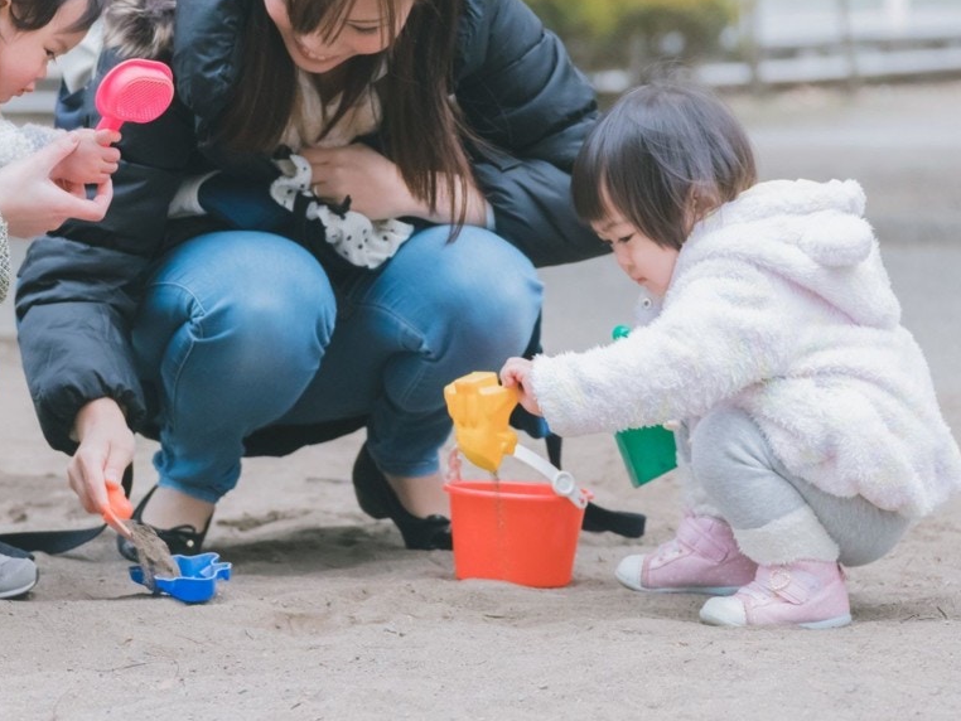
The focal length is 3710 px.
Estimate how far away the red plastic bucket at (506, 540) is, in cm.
503.9
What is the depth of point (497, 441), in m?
4.602
